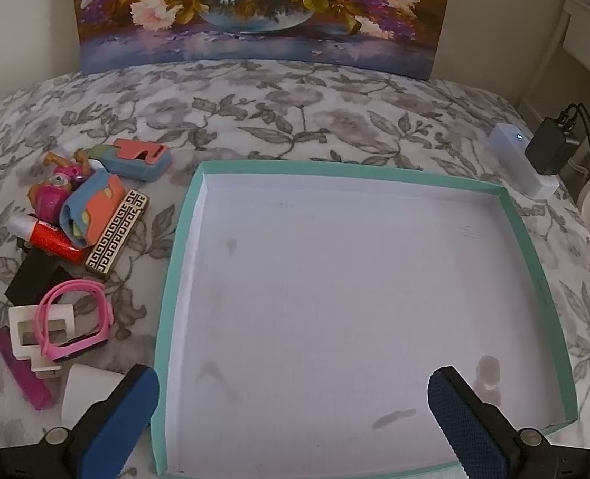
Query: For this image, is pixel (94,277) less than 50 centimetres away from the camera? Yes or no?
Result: Yes
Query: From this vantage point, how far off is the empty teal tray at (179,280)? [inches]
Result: Around 8.0 inches
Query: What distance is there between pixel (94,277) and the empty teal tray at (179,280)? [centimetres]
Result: Around 8.5 centimetres
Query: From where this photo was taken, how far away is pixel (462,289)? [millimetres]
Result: Around 235 millimetres
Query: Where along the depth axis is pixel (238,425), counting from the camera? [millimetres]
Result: Around 169 millimetres
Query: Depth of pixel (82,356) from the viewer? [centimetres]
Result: Around 18.3 centimetres
